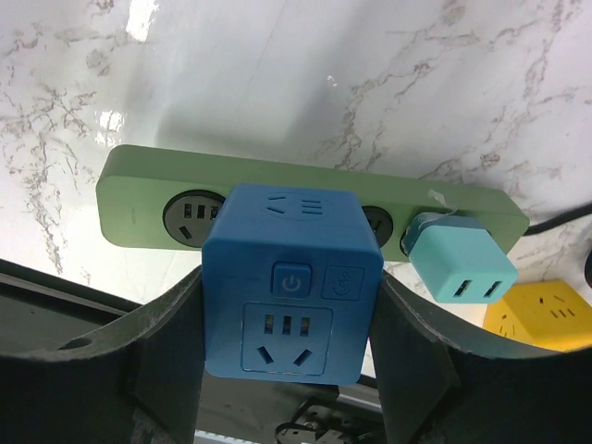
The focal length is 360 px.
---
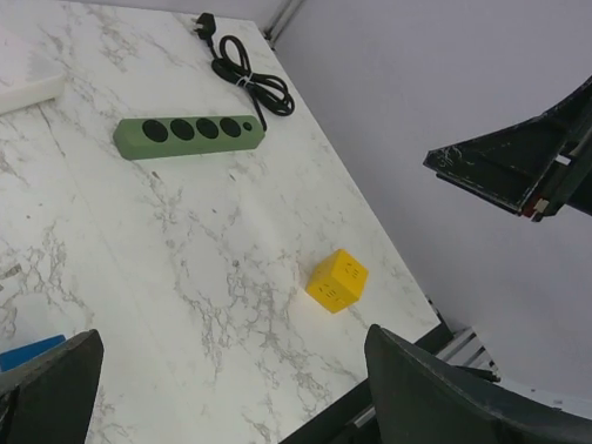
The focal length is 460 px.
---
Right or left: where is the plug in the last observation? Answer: left
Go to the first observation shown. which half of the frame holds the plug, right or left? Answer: right
